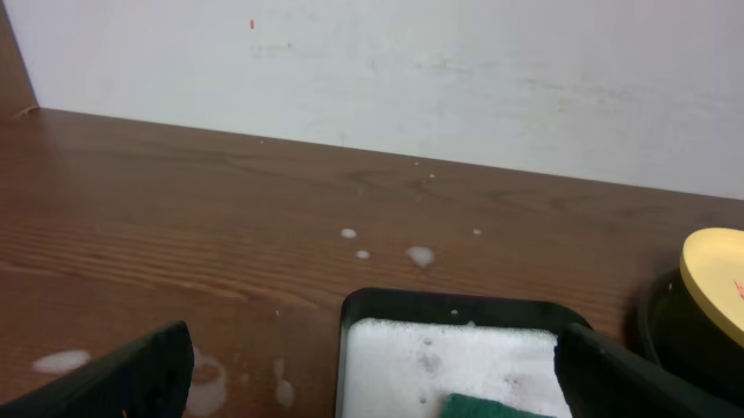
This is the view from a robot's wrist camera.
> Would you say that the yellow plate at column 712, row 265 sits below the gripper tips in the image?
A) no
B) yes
A
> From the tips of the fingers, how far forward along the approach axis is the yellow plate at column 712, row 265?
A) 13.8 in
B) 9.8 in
B
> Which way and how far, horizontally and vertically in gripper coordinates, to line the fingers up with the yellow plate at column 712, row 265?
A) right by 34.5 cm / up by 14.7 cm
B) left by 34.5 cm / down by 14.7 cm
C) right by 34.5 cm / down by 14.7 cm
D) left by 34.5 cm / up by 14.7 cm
C
